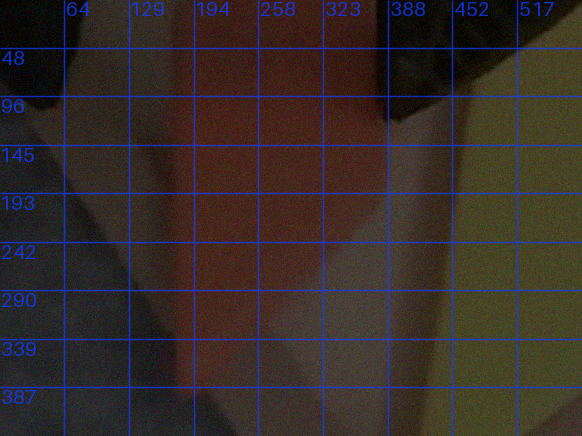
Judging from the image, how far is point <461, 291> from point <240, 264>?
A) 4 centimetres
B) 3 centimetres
B)
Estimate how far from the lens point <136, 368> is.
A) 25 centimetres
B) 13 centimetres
B)
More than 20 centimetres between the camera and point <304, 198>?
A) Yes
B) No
B)
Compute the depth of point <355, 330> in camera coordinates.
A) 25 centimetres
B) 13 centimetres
B)
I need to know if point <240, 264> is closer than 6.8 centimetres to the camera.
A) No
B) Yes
A)
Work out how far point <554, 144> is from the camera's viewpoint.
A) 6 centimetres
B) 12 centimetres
B)
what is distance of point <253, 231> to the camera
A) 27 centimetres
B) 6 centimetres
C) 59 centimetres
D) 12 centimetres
D)
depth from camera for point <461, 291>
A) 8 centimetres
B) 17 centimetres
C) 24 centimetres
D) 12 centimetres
D)
